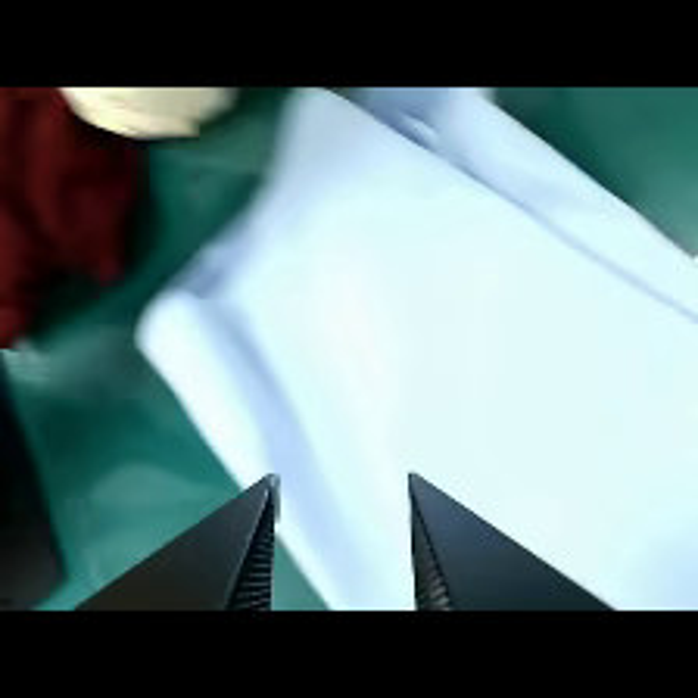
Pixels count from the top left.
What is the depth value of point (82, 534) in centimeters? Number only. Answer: 44.1
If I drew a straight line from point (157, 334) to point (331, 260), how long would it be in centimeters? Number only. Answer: 10.5
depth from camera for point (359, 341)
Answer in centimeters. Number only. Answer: 32.9
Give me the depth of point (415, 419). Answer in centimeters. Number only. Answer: 30.9
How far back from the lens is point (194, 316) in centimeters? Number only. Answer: 37.2
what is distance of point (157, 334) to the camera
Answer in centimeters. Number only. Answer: 38.2
